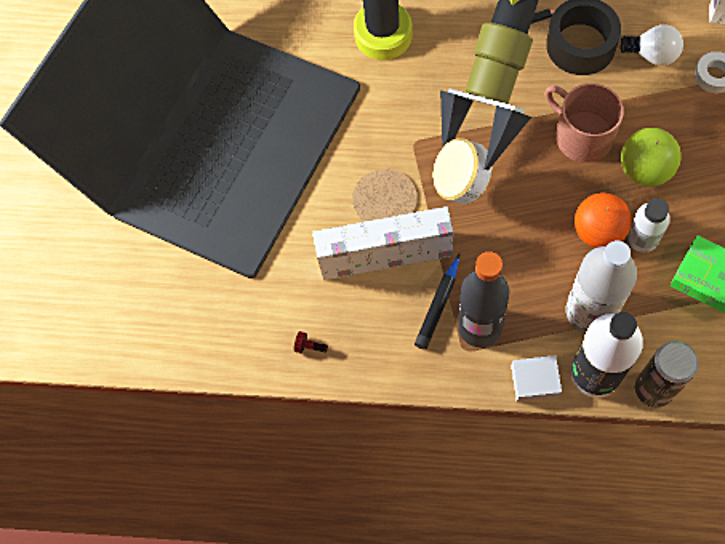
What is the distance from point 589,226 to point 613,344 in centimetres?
23.5

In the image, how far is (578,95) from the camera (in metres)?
1.40

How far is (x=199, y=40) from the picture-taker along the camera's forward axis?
4.877ft

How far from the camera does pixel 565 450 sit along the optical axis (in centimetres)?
188.6

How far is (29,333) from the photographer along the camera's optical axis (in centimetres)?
138.0

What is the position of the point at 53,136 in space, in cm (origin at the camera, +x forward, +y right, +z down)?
(133.0, -40.5, -17.8)

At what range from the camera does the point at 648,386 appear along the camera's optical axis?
4.018ft

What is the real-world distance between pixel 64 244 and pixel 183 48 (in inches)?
12.98

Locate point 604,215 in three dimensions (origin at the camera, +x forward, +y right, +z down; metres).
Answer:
(1.311, 0.324, -0.076)

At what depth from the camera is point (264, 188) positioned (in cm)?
142.4

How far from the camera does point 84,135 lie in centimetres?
136.5

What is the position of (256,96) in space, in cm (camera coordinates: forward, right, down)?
(147.8, -15.5, -25.9)

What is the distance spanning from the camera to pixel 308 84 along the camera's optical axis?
148.2cm

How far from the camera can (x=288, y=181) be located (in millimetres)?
1425
